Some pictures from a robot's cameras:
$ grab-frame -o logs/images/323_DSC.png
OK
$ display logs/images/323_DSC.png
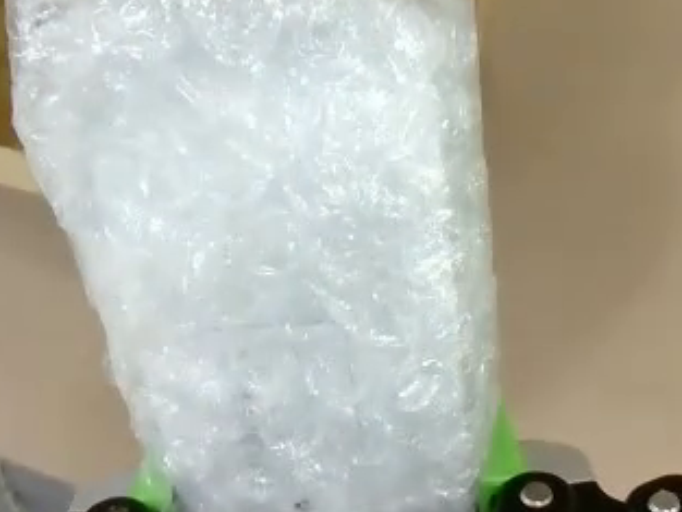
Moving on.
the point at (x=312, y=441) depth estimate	4.5 inches
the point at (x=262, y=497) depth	4.7 inches
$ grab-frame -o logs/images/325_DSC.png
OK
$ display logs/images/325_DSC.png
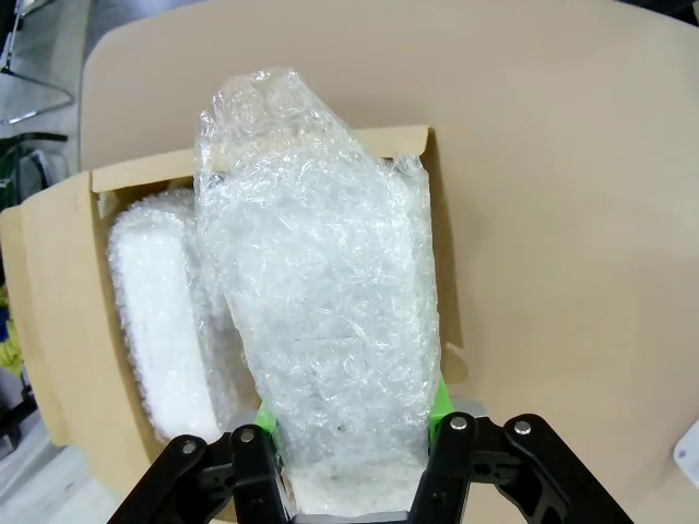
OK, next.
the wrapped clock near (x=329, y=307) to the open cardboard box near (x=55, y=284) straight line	8.8 inches
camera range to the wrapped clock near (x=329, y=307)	4.3 inches
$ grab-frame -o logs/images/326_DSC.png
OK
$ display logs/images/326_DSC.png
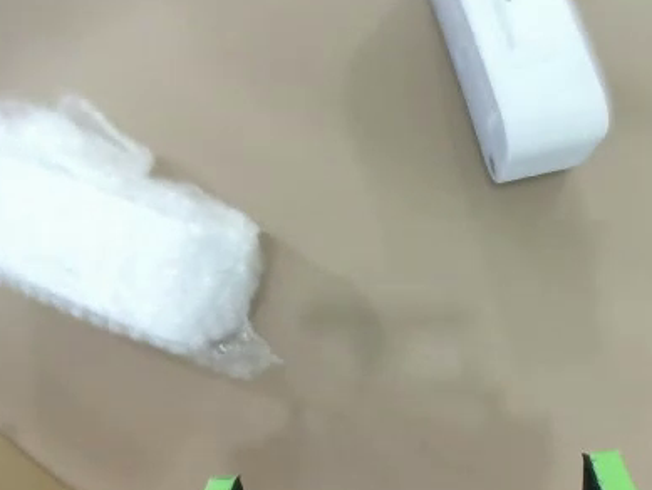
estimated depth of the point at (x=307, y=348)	12.0 inches
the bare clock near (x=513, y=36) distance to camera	9.6 inches
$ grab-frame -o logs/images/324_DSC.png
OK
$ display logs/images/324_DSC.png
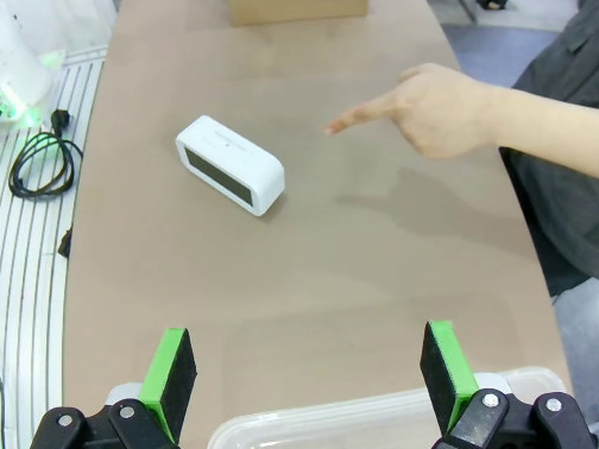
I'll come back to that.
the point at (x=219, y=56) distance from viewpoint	26.1 inches
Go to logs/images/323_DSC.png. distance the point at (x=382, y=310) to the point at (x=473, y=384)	0.7 inches
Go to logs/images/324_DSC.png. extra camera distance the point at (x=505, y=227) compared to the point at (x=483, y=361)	3.0 inches
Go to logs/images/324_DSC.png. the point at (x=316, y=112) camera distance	23.9 inches
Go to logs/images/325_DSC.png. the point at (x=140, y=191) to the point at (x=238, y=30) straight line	5.6 inches
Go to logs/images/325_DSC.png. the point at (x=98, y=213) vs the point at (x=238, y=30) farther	the point at (x=238, y=30)
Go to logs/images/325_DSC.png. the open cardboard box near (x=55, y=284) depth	8.5 inches
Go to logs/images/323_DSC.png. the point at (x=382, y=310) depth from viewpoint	4.4 inches
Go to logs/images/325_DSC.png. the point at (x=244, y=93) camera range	4.4 inches
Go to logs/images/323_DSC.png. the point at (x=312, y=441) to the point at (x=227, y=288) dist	1.0 inches
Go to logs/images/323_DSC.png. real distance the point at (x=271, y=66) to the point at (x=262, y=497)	2.6 inches
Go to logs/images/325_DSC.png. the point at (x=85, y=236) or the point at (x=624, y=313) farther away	the point at (x=624, y=313)
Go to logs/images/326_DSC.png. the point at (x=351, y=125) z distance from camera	12.7 inches
